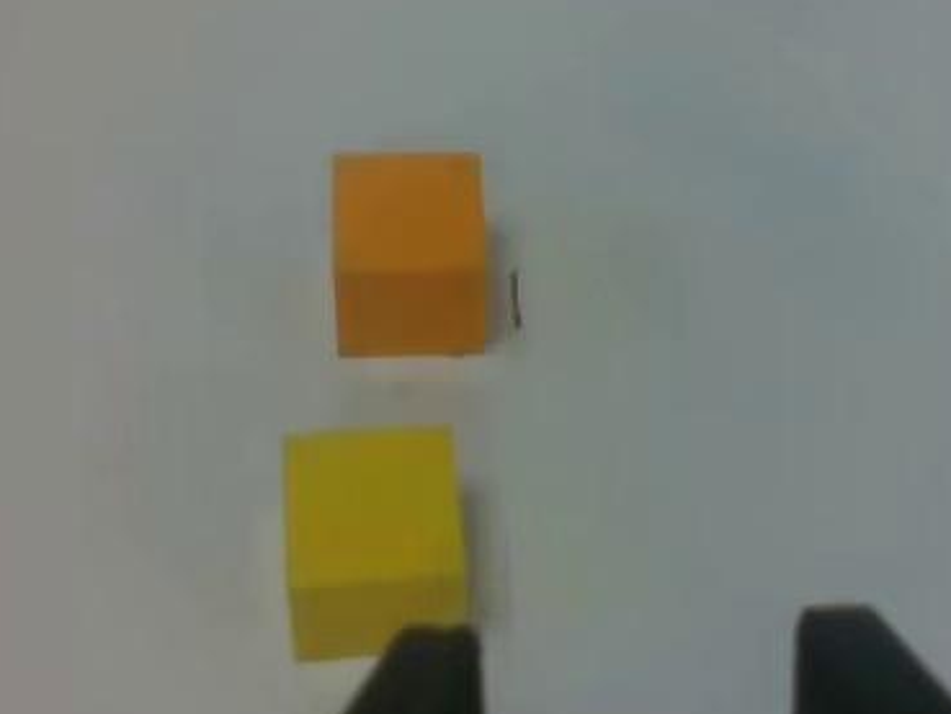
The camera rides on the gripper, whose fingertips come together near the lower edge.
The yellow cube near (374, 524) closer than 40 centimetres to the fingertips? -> Yes.
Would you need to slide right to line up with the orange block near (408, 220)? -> No.
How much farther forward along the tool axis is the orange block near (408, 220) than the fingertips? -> 27.9 centimetres.
